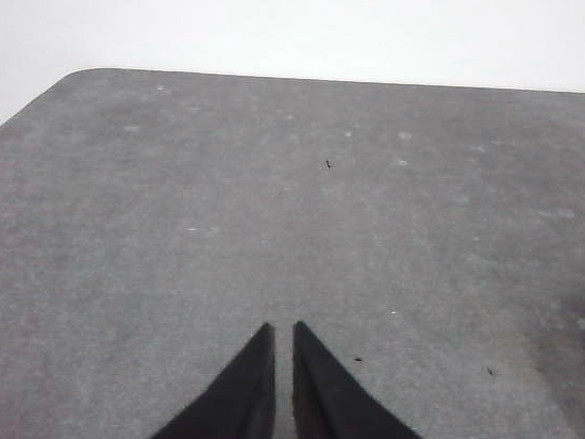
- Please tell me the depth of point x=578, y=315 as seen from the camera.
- 31.1 cm
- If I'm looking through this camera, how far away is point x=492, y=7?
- 66.1 cm
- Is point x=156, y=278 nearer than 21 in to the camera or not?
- Yes
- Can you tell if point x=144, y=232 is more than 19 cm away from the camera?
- Yes
